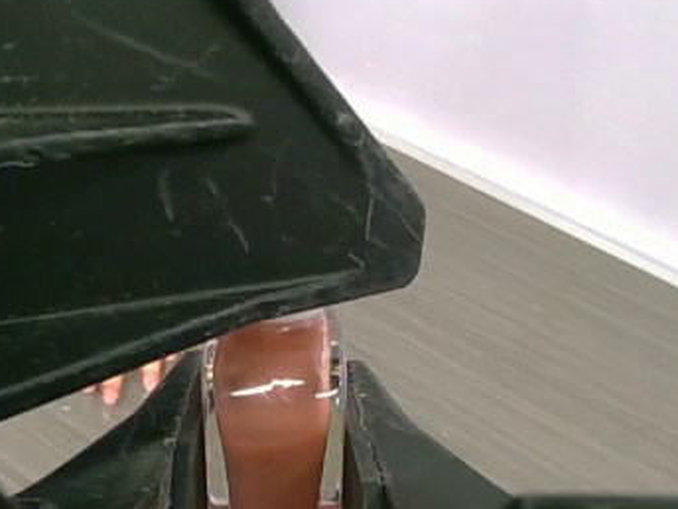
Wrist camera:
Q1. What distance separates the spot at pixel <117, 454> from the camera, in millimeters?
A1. About 91mm.

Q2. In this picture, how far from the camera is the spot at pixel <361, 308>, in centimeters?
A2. About 64cm.

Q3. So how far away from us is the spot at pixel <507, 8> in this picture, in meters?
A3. About 0.69m.

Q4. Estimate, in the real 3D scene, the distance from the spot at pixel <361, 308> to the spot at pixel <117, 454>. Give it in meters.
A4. About 0.55m.

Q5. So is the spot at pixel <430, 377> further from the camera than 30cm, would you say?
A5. Yep.

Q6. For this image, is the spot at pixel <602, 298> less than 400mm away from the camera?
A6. Nope.

